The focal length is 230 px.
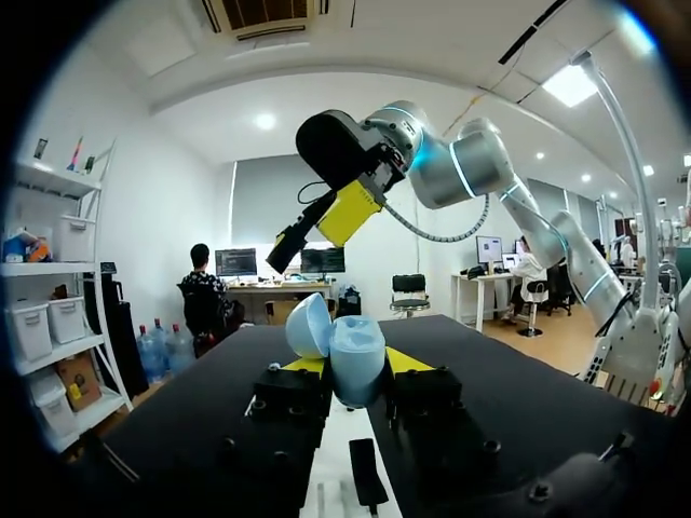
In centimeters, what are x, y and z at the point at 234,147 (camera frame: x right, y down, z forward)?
(-155.4, -148.6, 233.4)

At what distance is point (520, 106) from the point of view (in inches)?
57.49

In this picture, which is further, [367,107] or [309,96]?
[367,107]

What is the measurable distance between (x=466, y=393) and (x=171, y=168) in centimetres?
289.0

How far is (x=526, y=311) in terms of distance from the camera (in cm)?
250.7

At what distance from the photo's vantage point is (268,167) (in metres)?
2.823

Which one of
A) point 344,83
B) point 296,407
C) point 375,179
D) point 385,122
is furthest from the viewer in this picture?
point 344,83

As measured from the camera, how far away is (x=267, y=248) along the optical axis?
2.795 m

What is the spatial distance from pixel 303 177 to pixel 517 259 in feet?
10.187

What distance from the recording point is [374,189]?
14.6cm

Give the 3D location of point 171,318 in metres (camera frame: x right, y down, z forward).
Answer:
(-1.966, 0.590, 1.769)

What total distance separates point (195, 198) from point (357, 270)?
232.7 centimetres

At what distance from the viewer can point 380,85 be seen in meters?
1.518

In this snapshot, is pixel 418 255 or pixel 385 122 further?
pixel 418 255

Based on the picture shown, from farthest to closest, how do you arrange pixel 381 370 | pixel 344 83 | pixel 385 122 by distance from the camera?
pixel 344 83
pixel 385 122
pixel 381 370

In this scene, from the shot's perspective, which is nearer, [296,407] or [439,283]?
[296,407]

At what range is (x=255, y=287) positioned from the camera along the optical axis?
219.4cm

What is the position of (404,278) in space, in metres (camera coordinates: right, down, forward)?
(0.450, 0.146, 2.104)

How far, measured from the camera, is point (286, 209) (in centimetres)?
283.3

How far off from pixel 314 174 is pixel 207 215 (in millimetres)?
1591

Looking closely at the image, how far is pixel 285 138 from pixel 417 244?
85.61 inches

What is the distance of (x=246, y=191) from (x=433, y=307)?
116.92 inches

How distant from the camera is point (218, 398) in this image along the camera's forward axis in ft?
0.833
